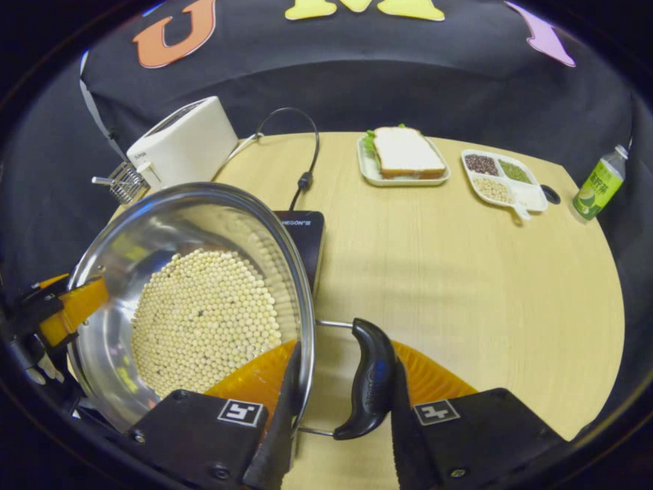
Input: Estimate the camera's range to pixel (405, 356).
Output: The camera is 110 mm from pixel (405, 356).
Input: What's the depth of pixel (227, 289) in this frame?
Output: I'd say 214 mm.
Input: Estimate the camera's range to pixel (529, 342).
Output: Pixel (529, 342) sits about 188 mm away.
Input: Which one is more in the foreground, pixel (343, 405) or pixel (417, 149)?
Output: Pixel (343, 405) is closer to the camera.
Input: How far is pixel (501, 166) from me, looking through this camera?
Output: Roughly 349 mm.
